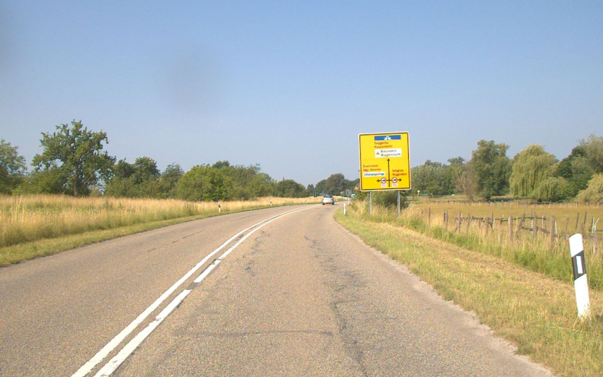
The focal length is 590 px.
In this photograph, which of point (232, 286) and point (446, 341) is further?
point (232, 286)

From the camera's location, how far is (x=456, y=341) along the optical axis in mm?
6183

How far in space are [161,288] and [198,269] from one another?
2.39m

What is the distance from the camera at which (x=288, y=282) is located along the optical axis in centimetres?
1016

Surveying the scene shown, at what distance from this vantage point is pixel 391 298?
864 centimetres

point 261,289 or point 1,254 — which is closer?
point 261,289

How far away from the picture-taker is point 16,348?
19.1 ft

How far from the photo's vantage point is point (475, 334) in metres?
6.37

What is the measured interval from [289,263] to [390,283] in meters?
3.41

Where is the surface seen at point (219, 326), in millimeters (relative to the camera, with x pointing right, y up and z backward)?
(-962, -1533, -6848)

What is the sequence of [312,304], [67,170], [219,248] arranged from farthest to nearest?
[67,170]
[219,248]
[312,304]

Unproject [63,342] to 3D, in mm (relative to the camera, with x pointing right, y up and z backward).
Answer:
(-2396, -1483, -5870)

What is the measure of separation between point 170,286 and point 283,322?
338 cm

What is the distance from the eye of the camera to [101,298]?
28.2 feet

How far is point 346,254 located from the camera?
14953mm

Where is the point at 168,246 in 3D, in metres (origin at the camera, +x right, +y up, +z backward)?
(-3.85, -1.61, -17.02)

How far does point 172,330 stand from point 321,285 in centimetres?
382

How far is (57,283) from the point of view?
998 cm

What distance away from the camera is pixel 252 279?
10.5 m

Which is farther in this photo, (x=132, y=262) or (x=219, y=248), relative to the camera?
(x=219, y=248)

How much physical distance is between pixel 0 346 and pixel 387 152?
1264 inches

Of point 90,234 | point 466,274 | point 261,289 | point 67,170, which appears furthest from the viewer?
point 67,170

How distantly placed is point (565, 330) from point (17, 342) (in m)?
5.58
